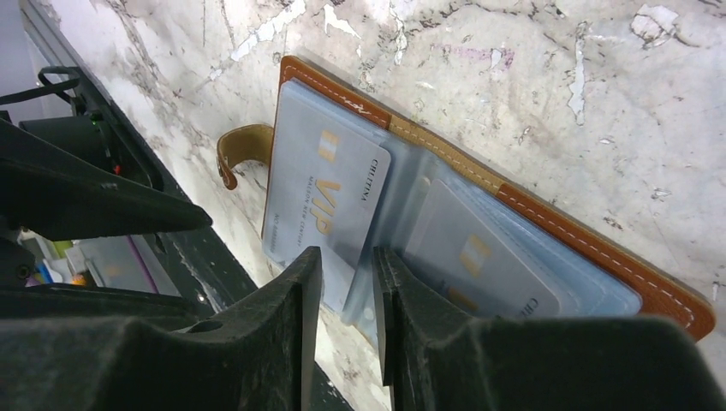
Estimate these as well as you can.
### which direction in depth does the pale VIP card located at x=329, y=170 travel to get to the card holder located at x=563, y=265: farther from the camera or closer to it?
closer

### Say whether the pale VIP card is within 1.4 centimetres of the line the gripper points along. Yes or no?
no

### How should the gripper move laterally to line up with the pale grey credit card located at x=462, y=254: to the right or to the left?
right

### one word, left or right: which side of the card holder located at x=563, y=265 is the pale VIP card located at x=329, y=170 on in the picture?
left

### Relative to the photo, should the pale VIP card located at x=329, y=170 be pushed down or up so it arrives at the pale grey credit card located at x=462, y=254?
down

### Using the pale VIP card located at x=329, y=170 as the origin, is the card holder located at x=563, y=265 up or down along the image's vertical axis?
down

